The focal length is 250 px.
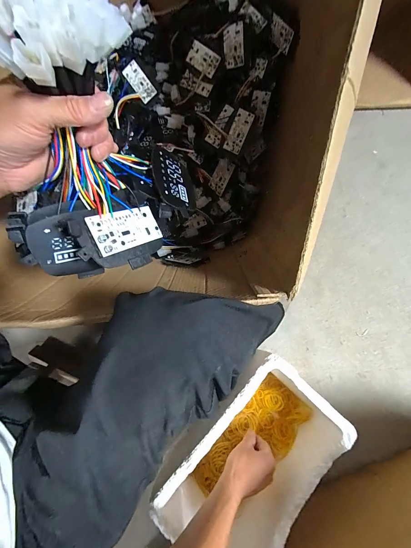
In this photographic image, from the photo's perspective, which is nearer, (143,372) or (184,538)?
(143,372)

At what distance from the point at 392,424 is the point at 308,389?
36.5 cm

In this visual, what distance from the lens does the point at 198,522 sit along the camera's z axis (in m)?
0.372

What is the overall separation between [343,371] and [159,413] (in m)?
0.641

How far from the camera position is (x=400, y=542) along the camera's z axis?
36.3cm

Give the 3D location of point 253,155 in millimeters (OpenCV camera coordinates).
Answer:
(113, -276, 591)

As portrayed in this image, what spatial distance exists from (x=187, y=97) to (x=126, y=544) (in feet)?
3.298

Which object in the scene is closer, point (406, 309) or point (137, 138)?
point (137, 138)

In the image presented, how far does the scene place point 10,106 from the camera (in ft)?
0.637

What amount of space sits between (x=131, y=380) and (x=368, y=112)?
103.0 cm

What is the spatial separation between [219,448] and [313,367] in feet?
1.005

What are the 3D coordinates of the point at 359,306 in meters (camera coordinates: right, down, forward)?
(0.427, 0.090, 0.704)

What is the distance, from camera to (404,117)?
0.836 m

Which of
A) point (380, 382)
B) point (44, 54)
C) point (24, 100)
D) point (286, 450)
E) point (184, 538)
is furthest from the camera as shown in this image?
point (380, 382)

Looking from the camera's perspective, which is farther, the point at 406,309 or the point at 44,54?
the point at 406,309

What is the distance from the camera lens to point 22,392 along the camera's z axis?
0.357 metres

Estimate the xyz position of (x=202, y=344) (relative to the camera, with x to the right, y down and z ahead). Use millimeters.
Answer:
(-3, 53, 190)

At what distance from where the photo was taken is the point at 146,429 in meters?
0.194

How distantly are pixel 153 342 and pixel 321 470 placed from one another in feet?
1.608

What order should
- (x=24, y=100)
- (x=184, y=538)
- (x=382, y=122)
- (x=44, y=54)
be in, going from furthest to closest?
1. (x=382, y=122)
2. (x=184, y=538)
3. (x=24, y=100)
4. (x=44, y=54)

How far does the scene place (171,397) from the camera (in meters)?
0.185

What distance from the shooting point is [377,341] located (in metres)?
0.682

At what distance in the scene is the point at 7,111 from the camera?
19.4 centimetres
